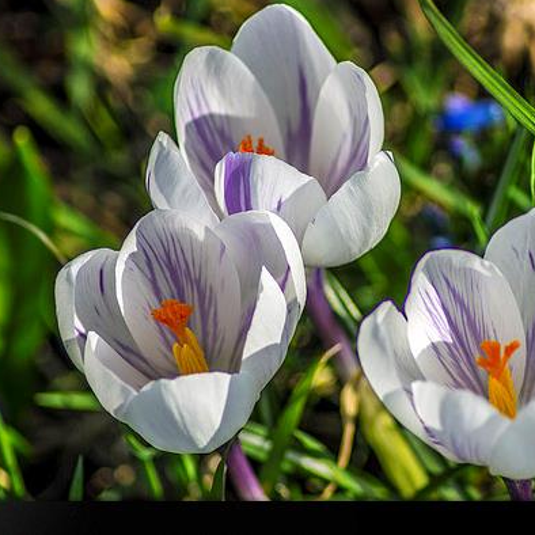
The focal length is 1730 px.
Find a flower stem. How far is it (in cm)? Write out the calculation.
Position in the image: (330, 327)
Edges: (311, 272), (351, 378)
Span in the image = √((351 - 311)² + (378 - 272)²) = 113 px
Physical span ≈ 2.5 cm
Depth = focal length × physical span / span in the image = 1730 × 2.5 / 113 = 38.3 cm
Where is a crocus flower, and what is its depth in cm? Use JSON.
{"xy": [499, 349], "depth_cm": 32.6}
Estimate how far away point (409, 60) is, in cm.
48.5
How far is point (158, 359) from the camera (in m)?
0.339
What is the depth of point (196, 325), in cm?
34.3
